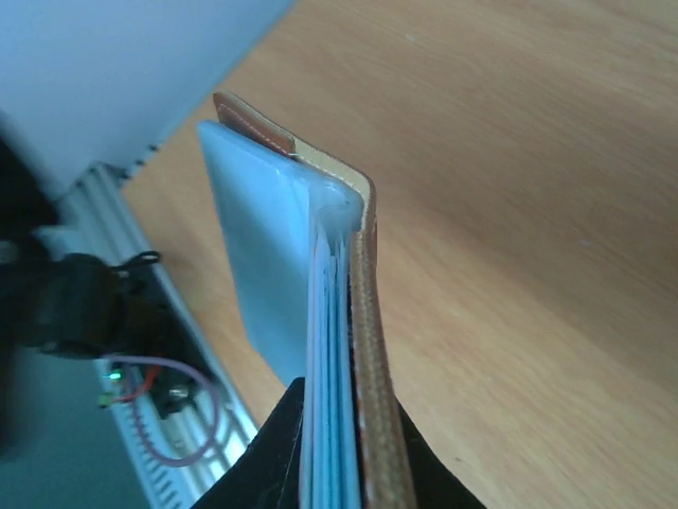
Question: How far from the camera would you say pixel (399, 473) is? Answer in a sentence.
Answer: The camera's distance to pixel (399, 473) comes out to 55 mm.

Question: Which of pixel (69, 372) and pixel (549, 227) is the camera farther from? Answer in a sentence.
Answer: Seen from the camera, of pixel (69, 372) and pixel (549, 227) the further one is pixel (69, 372).

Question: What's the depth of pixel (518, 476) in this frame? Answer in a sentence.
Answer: The distance from the camera to pixel (518, 476) is 292 mm.

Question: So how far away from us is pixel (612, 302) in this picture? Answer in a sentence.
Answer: Seen from the camera, pixel (612, 302) lies at a depth of 304 mm.

